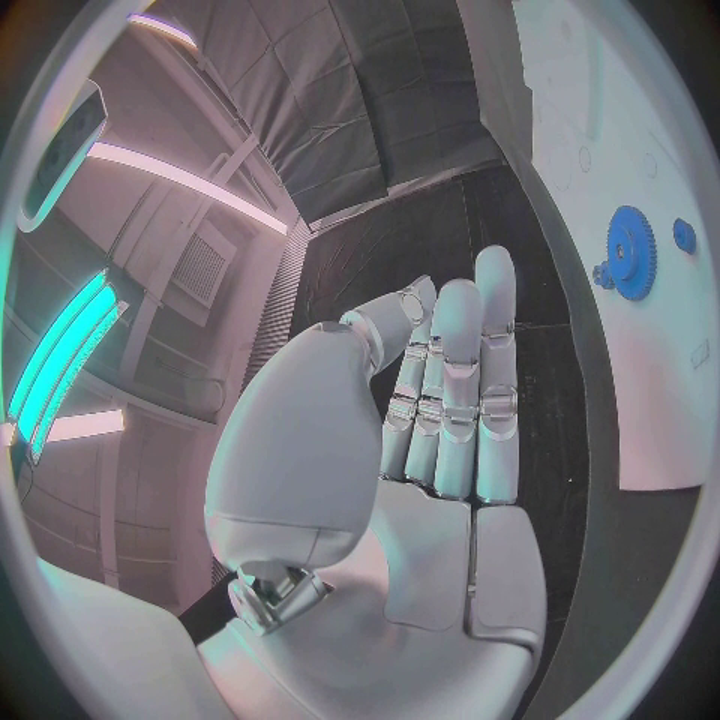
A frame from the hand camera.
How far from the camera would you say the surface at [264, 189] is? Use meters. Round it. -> 2.11
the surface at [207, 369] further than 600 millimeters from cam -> Yes.
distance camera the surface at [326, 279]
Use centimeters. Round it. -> 116
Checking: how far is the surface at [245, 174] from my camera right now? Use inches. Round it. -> 73
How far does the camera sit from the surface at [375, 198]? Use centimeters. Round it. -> 120
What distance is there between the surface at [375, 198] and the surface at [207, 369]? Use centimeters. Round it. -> 173
